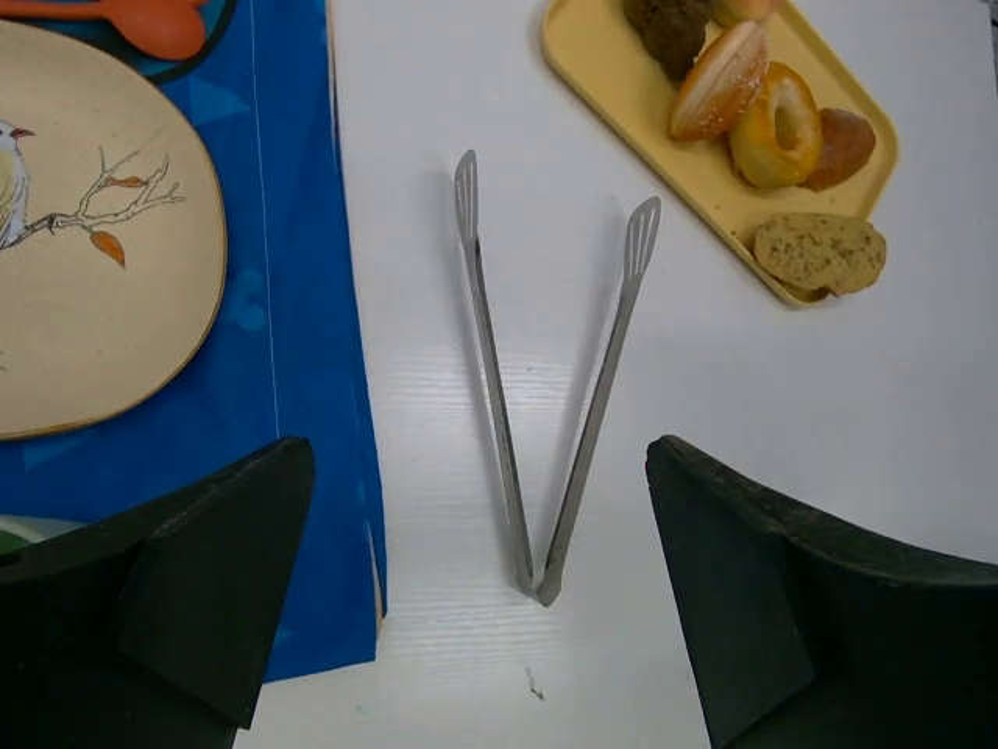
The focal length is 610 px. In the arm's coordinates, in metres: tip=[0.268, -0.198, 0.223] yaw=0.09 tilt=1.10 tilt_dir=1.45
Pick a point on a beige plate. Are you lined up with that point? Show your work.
Beige plate: pixel (113, 219)
Where the gripper would land if it went straight down: (351, 472)
Offset right in the image ≈ -0.125 m
Offset up in the image ≈ 0.125 m
Image right, in the arm's axes = (cos(yaw), sin(yaw)) = (cos(0.09), sin(0.09)) = (0.996, 0.090)
Image up, in the arm's axes = (-sin(yaw), cos(yaw)) = (-0.090, 0.996)
Move = offset right × image right + offset up × image up = -0.125 × (0.996, 0.090) + 0.125 × (-0.090, 0.996) = (-0.136, 0.113) m
Goal = tip + move = (0.268, -0.198) + (-0.136, 0.113) = (0.132, -0.085) m
Length of the move = √((-0.136)² + 0.113²) = 0.177 m
Lined up (within 0.02 m)? 0.177 ≥ 0.02, so no
